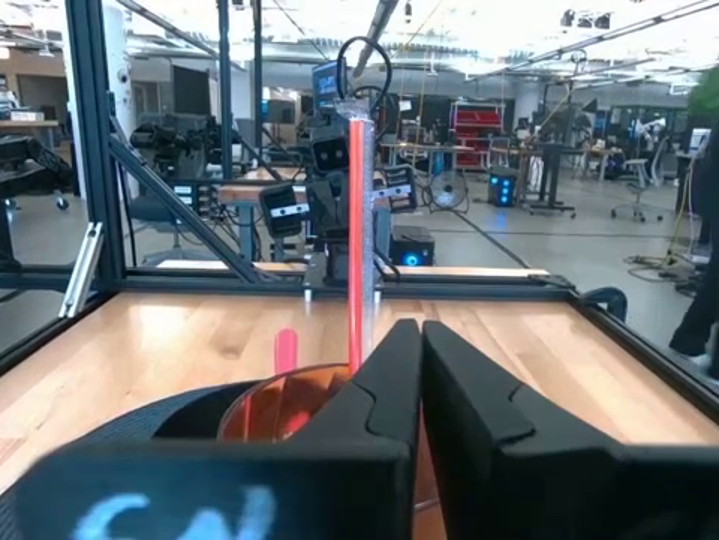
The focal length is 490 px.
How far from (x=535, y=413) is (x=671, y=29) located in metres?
5.454

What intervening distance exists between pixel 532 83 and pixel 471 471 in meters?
4.898

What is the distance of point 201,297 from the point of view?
0.755 m

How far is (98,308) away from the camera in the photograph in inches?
27.49

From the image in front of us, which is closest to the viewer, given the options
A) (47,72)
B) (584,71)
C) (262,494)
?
(262,494)

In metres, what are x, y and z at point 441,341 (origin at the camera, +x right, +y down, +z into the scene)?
(0.016, 0.013, 0.092)

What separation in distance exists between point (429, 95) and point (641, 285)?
239.3cm

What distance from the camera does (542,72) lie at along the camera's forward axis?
434.5 cm

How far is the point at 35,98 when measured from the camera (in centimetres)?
370.3

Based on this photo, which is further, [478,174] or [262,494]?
[478,174]

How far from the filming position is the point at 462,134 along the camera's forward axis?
443.0cm

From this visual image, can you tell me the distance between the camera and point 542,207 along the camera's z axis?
461.3cm

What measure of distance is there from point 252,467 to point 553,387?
528 mm

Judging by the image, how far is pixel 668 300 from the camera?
10.243ft

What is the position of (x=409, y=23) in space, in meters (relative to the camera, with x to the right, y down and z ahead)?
(0.437, -2.132, 4.123)

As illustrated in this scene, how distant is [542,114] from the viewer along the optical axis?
174.41 inches

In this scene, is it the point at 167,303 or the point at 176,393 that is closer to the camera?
the point at 176,393

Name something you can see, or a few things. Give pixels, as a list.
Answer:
- cup (285, 413)
